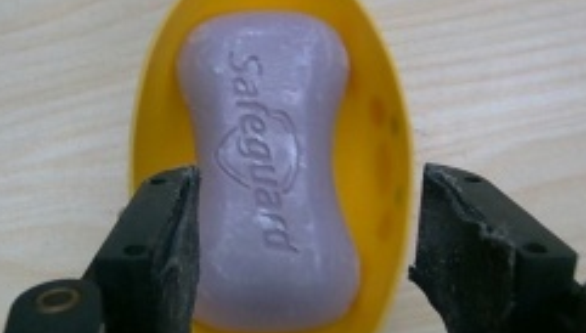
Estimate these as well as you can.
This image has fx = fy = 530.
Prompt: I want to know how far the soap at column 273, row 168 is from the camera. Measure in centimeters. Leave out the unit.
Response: 14.8

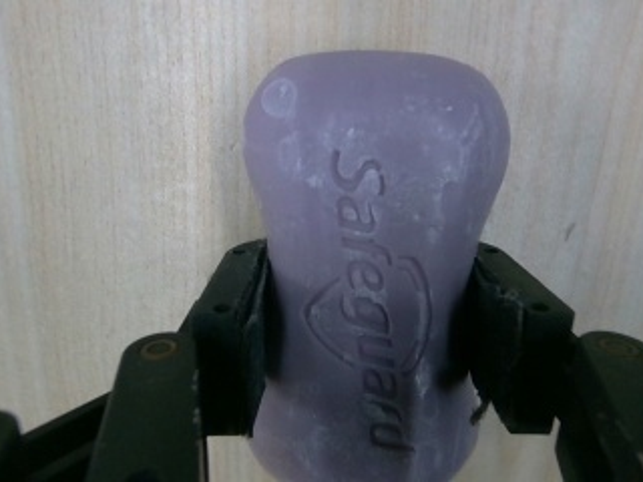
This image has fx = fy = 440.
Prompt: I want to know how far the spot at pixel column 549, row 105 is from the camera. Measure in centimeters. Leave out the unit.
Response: 10.5

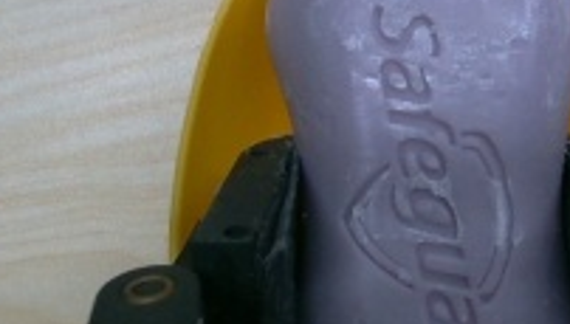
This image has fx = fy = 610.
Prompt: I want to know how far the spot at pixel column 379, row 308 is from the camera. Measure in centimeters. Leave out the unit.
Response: 8.0

